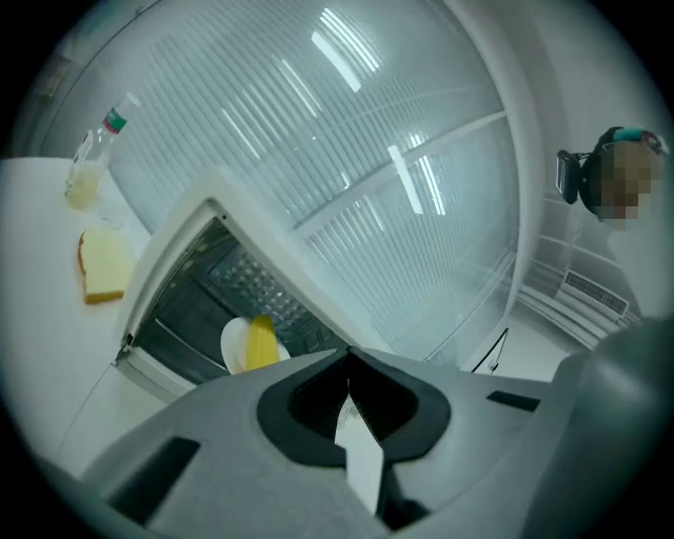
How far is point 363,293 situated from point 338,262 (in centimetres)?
14.0

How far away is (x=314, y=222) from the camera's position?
35.4cm

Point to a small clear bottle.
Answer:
[92,158]

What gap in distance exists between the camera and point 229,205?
0.247 feet

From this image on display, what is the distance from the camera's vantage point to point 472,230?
22.70 inches

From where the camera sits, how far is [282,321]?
397mm

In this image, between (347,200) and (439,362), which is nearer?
(347,200)

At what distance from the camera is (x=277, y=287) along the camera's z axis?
36.6 cm

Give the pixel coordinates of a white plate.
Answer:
(235, 343)

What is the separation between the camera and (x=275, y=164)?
283mm

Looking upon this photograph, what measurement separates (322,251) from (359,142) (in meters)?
0.28

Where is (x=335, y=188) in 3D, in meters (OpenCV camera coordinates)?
(-0.010, -0.190, 0.344)

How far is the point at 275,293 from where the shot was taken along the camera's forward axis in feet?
1.21

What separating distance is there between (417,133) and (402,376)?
554 millimetres

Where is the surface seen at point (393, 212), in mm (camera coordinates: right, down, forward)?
(150, -164, 417)

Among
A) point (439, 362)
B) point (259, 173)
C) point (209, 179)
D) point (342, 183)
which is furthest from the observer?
point (439, 362)

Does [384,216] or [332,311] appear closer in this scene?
[332,311]

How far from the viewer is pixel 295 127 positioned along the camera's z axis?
10.33 inches

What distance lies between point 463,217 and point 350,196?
0.51 meters
